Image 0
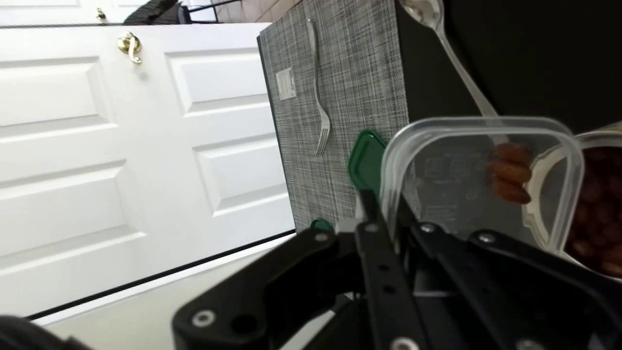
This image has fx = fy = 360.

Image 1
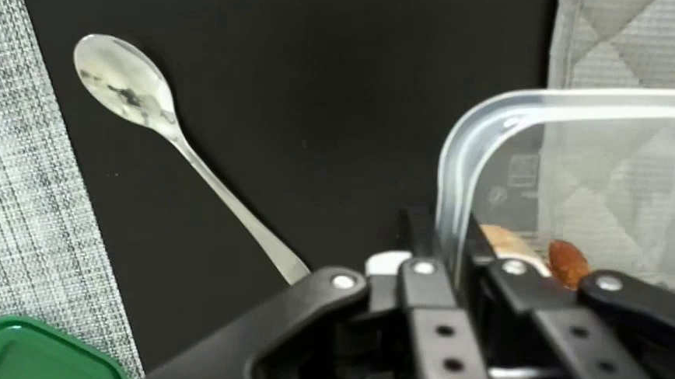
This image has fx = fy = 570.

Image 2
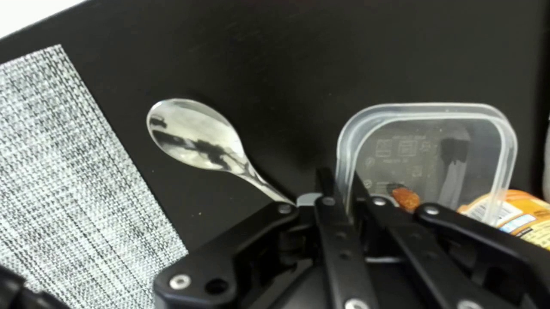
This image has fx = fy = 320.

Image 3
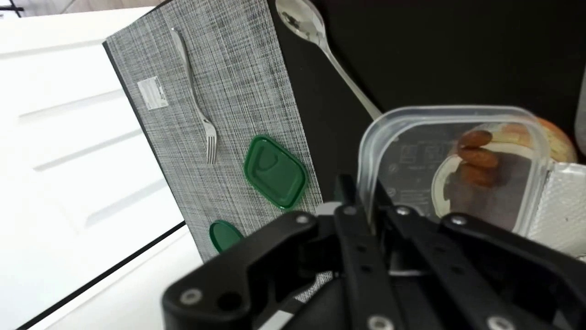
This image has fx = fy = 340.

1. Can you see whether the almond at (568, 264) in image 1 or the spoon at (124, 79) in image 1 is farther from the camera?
spoon
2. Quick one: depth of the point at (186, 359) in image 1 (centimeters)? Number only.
9.6
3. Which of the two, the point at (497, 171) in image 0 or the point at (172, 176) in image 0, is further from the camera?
point at (172, 176) in image 0
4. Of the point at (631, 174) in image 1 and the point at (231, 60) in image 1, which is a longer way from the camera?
point at (231, 60) in image 1
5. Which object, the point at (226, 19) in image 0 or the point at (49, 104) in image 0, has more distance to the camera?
point at (226, 19) in image 0
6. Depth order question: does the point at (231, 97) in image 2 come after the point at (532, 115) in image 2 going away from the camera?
No
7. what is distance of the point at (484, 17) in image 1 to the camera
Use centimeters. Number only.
28.7
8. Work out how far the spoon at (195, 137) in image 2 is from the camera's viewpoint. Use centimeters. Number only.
16.1
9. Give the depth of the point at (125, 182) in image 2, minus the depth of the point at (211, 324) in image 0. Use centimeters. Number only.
9.4
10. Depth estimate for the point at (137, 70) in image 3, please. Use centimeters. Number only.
51.9
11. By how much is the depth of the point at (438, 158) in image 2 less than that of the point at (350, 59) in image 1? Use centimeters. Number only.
10.1
